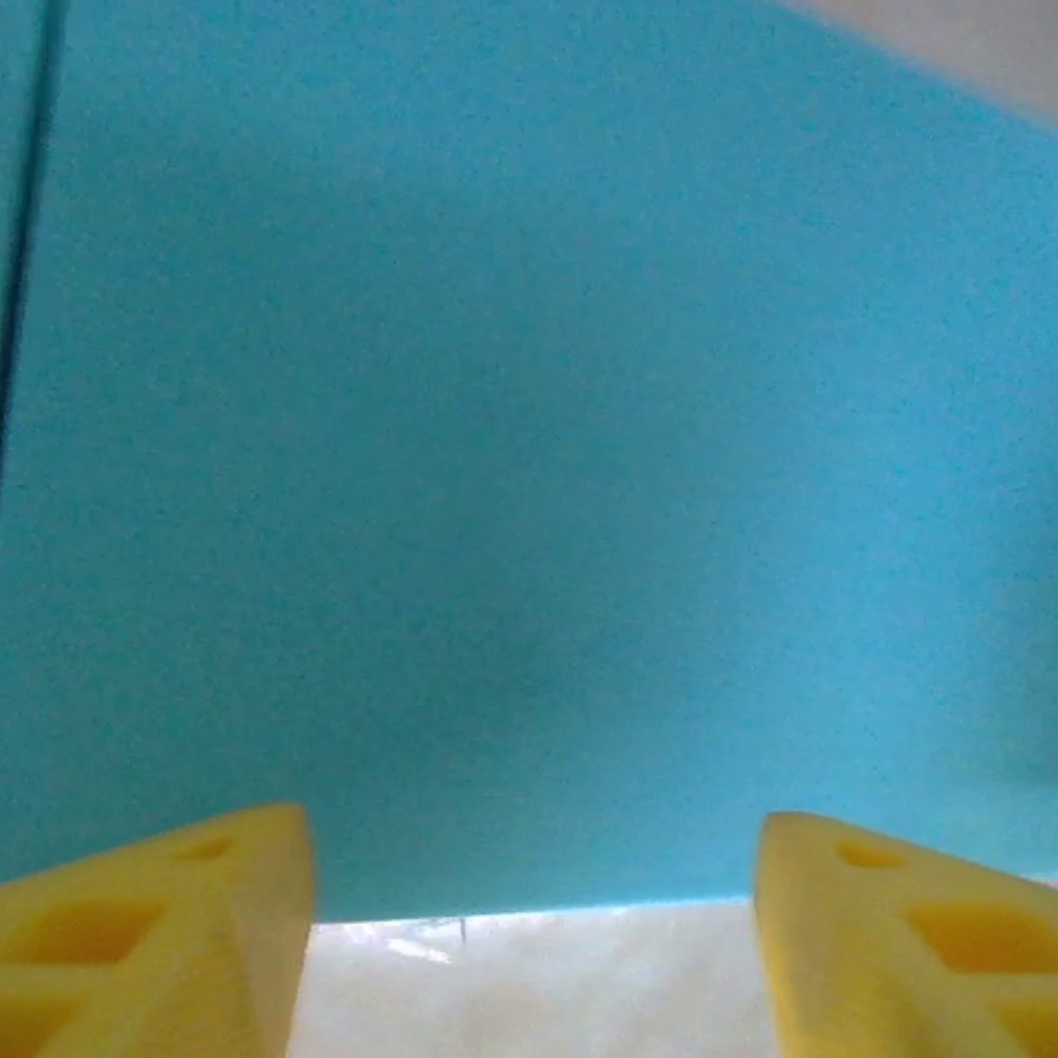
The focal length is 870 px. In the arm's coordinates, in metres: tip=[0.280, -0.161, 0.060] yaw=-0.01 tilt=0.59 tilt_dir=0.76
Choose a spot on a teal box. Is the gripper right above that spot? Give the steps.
Teal box: at (538, 439)
Where the gripper would land: (423, 755)
Gap right in the image ≈ 0.021 m
Gap up in the image ≈ 0.047 m
Image right, in the arm's axes = (cos(yaw), sin(yaw)) = (cos(-0.01), sin(-0.01)) = (1.000, -0.010)
Image up, in the arm's axes = (-sin(yaw), cos(yaw)) = (0.010, 1.000)
Move = gap right · image right + gap up · image up = 0.021 · (1.000, -0.010) + 0.047 · (0.010, 1.000) = (0.021, 0.047) m
Target = tip + move = (0.280, -0.161) + (0.021, 0.047) = (0.301, -0.114) m
Distance to move = √(0.021² + 0.047²) = 0.051 m
Lined up (within 0.02 m)? 0.051 ≥ 0.02, so no
